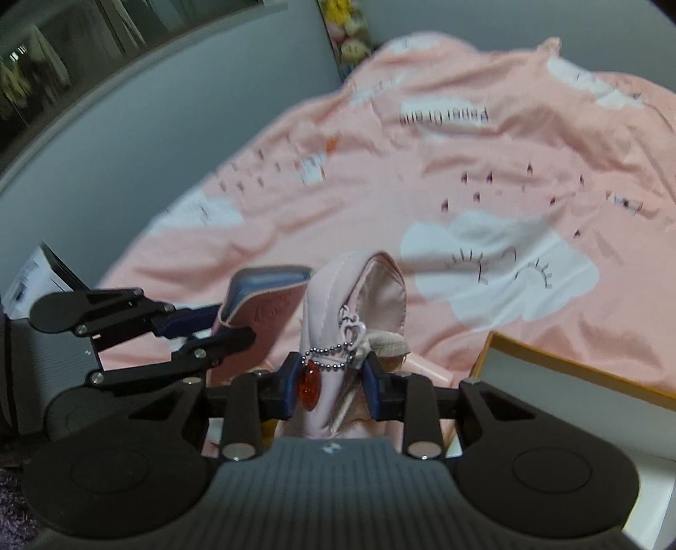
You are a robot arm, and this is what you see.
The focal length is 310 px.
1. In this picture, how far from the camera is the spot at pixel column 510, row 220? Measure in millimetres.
346 mm
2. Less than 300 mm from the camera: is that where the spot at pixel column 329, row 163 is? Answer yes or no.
No
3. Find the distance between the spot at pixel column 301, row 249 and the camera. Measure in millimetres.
413 mm
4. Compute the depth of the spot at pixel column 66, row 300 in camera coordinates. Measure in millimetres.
148 mm
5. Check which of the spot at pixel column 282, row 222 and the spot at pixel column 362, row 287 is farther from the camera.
The spot at pixel column 282, row 222
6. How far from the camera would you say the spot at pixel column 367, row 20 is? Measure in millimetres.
1568 mm
